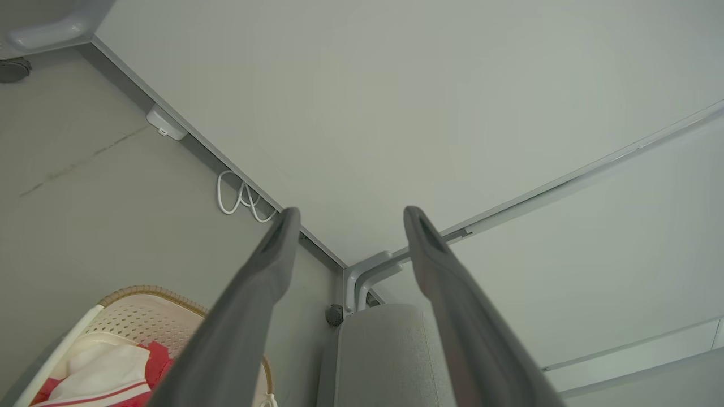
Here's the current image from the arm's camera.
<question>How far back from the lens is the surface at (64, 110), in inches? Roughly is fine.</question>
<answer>20 inches</answer>
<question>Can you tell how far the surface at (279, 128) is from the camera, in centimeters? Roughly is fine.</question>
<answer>69 centimeters</answer>
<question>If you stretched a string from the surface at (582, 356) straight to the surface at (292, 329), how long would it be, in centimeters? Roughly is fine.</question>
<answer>149 centimeters</answer>
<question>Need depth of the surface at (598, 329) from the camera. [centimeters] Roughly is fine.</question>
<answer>120 centimeters</answer>
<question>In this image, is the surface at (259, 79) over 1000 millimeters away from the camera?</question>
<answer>no</answer>
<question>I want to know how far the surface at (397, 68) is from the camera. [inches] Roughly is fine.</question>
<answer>24 inches</answer>
